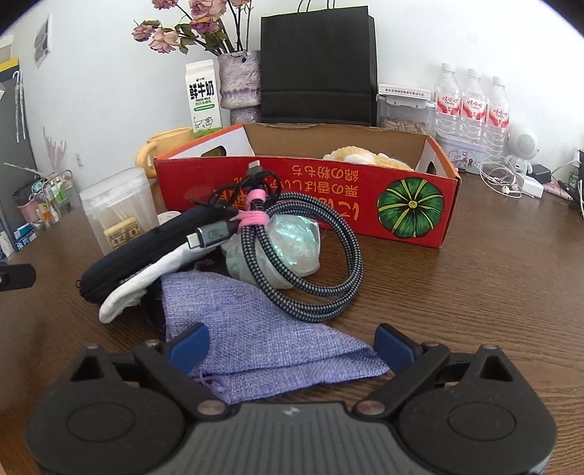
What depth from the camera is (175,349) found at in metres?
0.094

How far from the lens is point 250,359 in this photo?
137 mm

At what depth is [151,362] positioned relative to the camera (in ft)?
0.239

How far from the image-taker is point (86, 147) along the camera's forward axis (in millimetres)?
1076

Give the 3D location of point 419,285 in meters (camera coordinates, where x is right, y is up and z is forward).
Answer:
(0.098, -0.017, 0.195)

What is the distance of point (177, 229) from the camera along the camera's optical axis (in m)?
0.185

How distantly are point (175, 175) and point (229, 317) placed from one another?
0.210m

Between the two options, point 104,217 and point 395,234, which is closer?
point 104,217

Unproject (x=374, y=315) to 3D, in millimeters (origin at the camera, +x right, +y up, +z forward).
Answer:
(55, -34, 175)

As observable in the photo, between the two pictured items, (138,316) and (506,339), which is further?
(138,316)

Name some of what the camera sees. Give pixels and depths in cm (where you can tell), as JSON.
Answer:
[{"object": "lilac burlap pouch", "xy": [256, 329], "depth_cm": 14.8}, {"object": "red cardboard box", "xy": [329, 197]}, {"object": "braided grey-and-black cable", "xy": [321, 263]}, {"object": "dark fabric zip case", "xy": [146, 252], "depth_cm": 17.0}, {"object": "pink tie", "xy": [256, 216]}]

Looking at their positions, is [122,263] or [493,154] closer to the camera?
[122,263]

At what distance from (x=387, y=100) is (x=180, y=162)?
39.2cm

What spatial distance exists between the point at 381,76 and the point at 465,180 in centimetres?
32.0

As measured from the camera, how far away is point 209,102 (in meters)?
0.546

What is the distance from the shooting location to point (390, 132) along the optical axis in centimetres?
37.1

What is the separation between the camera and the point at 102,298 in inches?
6.03

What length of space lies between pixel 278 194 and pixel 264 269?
2.07 inches
